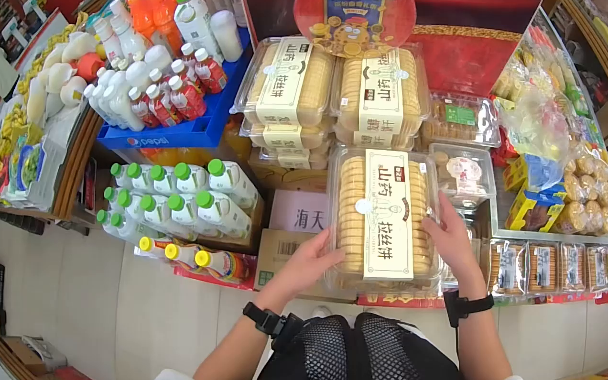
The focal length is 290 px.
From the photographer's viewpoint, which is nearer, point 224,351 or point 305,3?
point 224,351

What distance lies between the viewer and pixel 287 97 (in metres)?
0.58

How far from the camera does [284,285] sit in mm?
431

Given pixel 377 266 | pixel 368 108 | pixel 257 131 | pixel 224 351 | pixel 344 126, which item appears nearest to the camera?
pixel 224 351

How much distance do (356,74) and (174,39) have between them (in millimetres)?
608

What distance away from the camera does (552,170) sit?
1.971ft

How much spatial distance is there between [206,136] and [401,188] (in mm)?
486

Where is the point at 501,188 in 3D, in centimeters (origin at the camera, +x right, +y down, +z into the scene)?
(64.2, -1.5, 80.6)

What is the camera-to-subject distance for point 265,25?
73.5 centimetres

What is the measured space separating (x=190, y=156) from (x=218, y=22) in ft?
1.44

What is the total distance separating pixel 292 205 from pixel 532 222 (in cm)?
80.4

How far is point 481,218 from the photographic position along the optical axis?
0.76 metres

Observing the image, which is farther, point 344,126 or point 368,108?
point 344,126

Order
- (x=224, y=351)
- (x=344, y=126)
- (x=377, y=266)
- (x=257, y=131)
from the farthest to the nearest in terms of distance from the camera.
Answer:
1. (x=257, y=131)
2. (x=344, y=126)
3. (x=377, y=266)
4. (x=224, y=351)

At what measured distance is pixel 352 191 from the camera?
0.54 m

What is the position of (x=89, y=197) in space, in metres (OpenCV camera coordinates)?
(-1.323, 0.009, 1.444)

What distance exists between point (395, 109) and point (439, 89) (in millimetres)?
367

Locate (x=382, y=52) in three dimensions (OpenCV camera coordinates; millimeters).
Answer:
(165, -312, 588)

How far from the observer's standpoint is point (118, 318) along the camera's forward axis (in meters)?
1.52

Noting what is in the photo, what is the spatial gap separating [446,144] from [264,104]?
524 millimetres

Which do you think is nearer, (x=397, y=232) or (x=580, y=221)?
(x=397, y=232)

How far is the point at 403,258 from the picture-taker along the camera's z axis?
0.47 m

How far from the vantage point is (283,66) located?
0.63m
